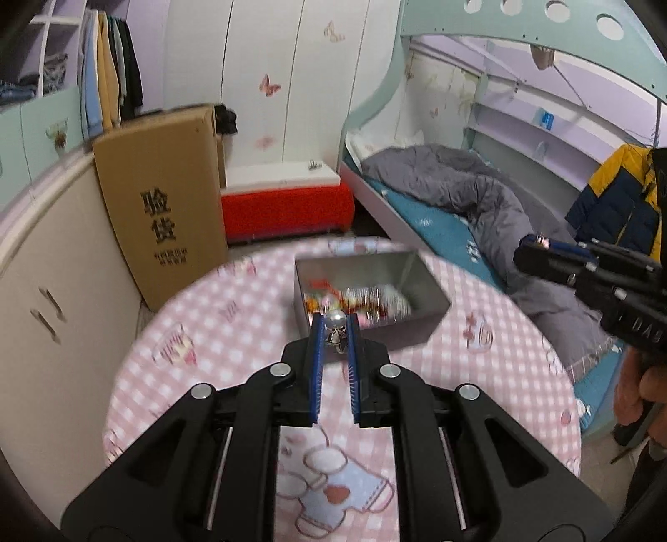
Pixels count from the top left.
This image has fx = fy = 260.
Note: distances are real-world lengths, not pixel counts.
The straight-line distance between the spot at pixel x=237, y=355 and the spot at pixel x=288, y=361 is eighteen centimetres.
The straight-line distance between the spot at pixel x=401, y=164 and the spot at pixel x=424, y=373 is one hundred twenty-nine centimetres.
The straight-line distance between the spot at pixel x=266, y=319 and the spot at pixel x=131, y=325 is ninety-six centimetres.
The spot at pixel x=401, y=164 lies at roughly one hundred thirty-three centimetres from the camera.
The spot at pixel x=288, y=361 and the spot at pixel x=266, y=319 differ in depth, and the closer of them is the spot at pixel x=288, y=361.
